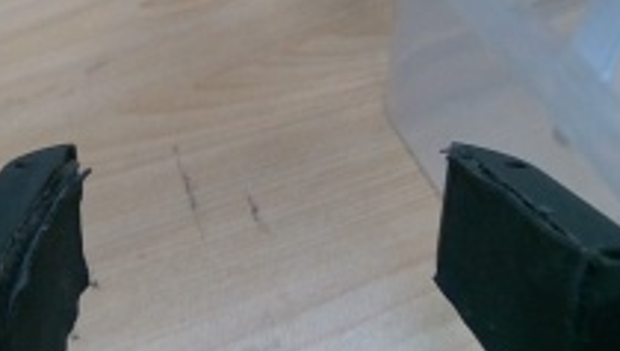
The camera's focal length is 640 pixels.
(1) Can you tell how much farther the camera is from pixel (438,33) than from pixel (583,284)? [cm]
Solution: 11.6 cm.
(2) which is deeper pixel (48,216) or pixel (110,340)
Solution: Pixel (110,340).
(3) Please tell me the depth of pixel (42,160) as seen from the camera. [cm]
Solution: 9.1 cm.
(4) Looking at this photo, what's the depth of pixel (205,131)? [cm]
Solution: 25.6 cm.
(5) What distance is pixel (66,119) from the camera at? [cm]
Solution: 25.9 cm.
